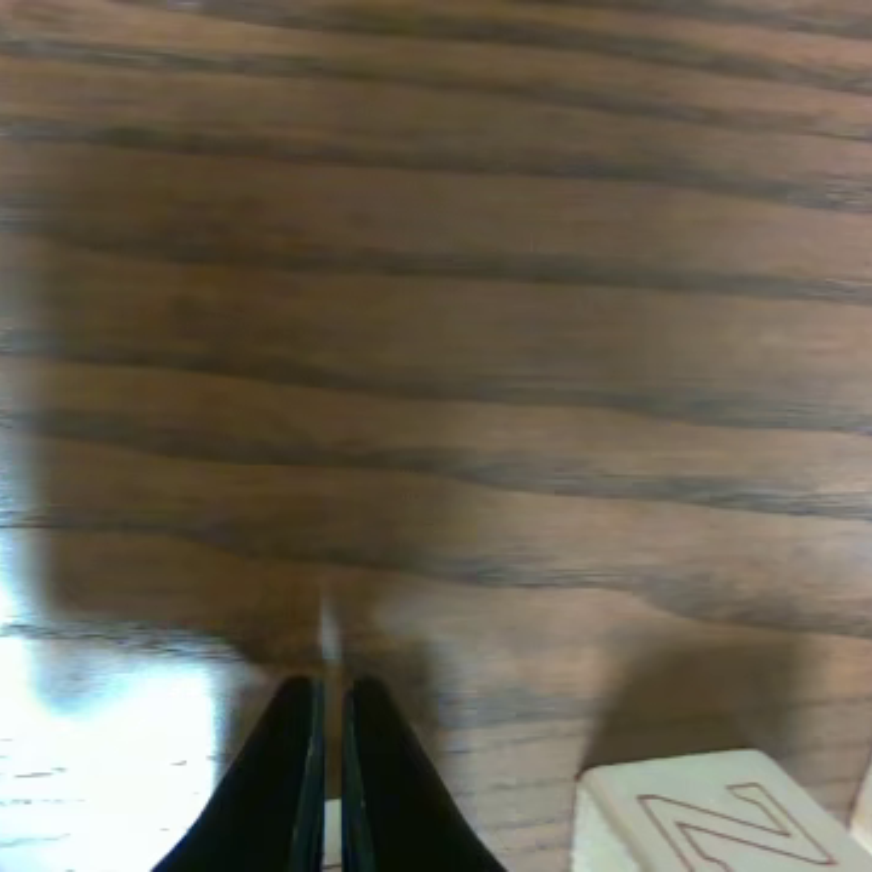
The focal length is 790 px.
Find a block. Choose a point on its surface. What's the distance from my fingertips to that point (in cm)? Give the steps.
Where the fingertips would meet: pixel (320, 715), depth ≈ 9.5 cm
Block: pixel (713, 812), depth ≈ 10.6 cm
Ahead = object depth - fingertip depth = 10.6 - 9.5 = 1.1 cm
Right of the fingertips ≈ 5.3 cm
Down from the fingertips ≈ 1.7 cm
Straight-line distance = √(ahead² + right² + down²) = √(1.1² + 5.3² + 1.7²) = 5.7 cm
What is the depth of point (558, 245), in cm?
9.6
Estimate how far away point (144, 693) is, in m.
0.103
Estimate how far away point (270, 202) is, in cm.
9.1
